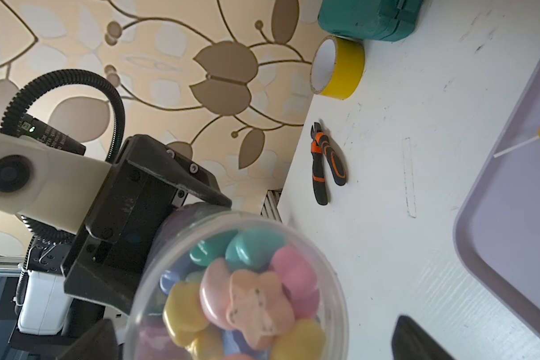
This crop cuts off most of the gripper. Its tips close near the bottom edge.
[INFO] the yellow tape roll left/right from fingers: right: 13.4 centimeters
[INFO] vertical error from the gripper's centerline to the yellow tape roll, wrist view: up: 2.3 centimeters
